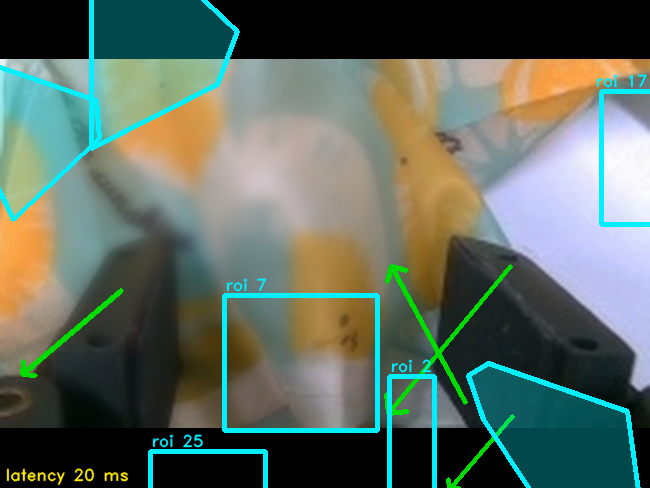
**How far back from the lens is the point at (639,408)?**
The camera is 2.6 inches from the point at (639,408).

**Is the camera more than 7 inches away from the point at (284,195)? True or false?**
False.

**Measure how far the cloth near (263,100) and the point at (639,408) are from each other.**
It comes to 2.2 inches.

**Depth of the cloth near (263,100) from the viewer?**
Around 3.6 inches.

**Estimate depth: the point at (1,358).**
About 3.3 inches from the camera.

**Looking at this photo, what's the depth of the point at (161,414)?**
It's about 3.0 inches away.

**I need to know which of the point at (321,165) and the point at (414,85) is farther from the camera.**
The point at (414,85) lies farther out.

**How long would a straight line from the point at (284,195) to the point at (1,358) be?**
About 1.7 inches apart.

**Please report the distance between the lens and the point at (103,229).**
About 3.8 inches.

